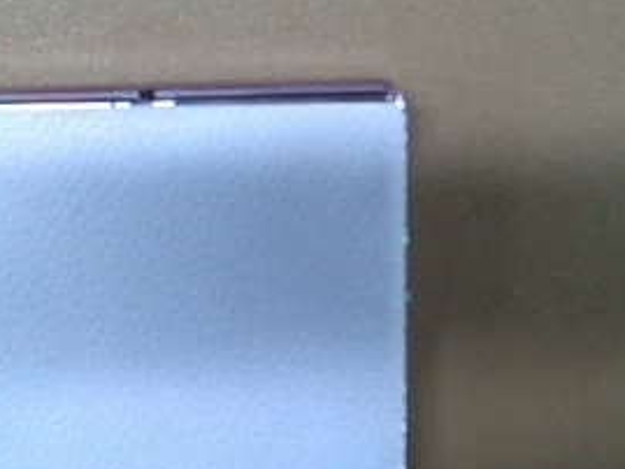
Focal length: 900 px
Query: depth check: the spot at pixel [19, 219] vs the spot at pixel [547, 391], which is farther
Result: The spot at pixel [547, 391]
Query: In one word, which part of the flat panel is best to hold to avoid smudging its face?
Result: Edges
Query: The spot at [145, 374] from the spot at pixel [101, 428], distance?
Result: 10 millimeters
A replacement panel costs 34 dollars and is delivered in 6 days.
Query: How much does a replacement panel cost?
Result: 34 dollars
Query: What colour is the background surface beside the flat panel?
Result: It is a brownish grey.
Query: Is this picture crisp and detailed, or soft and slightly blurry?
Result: The picture is soft and slightly blurry.
